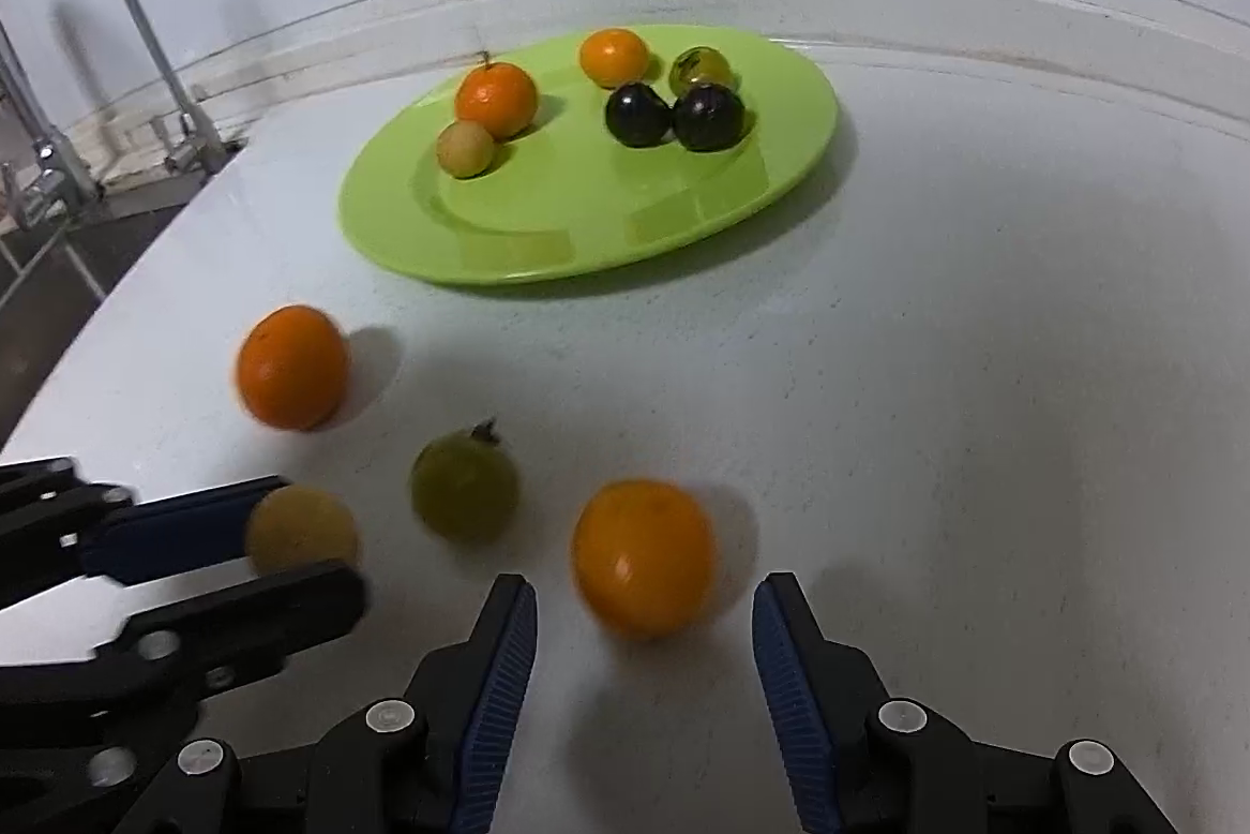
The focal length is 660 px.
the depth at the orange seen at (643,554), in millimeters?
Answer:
128 mm from the camera.
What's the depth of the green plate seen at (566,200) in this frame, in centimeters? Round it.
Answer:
I'd estimate 25 cm.
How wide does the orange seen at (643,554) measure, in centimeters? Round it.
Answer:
roughly 3 cm
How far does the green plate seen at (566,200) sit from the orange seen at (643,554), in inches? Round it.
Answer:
Best guess: 6 in.
